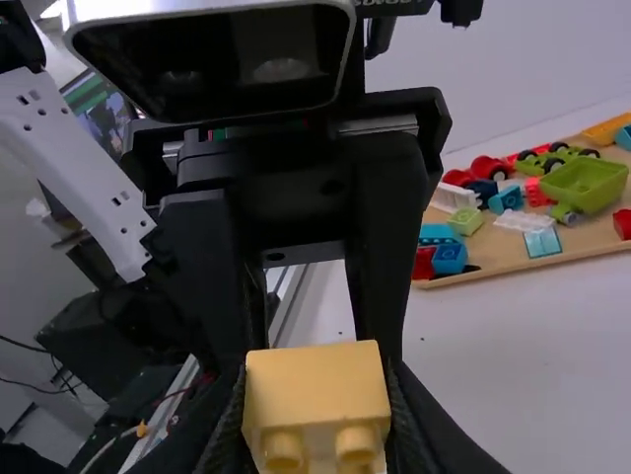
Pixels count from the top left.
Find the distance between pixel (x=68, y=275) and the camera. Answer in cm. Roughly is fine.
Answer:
About 211 cm
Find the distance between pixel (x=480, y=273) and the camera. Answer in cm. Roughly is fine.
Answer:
About 43 cm
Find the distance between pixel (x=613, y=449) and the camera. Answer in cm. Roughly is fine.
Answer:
About 26 cm
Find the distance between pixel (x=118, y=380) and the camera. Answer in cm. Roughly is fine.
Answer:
About 157 cm
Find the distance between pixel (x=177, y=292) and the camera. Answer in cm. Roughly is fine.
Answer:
About 36 cm
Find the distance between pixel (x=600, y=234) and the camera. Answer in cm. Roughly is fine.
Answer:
About 41 cm
